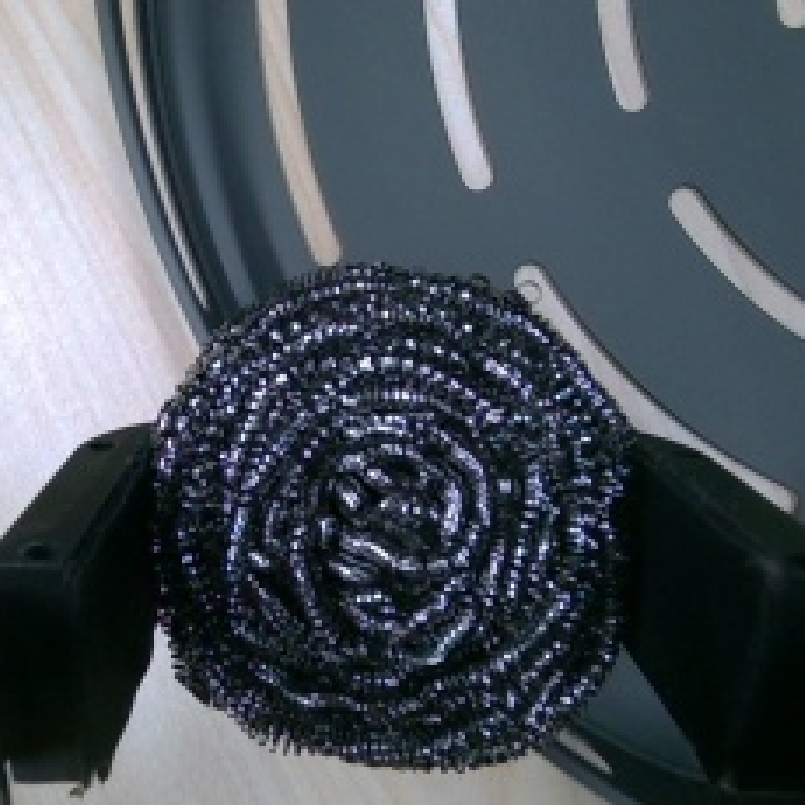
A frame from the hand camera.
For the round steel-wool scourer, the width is 4.5cm.
